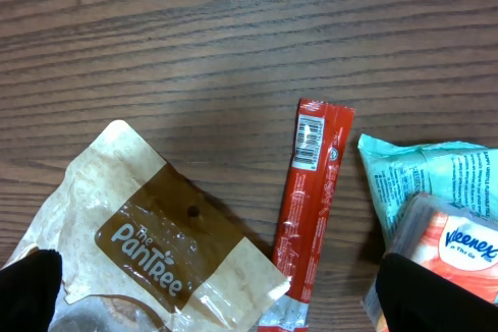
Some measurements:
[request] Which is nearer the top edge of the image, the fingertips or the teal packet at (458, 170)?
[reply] the teal packet at (458, 170)
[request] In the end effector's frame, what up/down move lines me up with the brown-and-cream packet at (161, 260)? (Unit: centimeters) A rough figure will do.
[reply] down by 7
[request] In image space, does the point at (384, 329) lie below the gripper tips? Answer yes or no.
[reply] yes
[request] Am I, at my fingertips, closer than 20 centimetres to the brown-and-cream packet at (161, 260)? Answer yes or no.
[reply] yes
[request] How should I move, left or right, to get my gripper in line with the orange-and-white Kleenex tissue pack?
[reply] right
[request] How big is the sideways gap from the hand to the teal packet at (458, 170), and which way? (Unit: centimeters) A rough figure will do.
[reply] right by 13
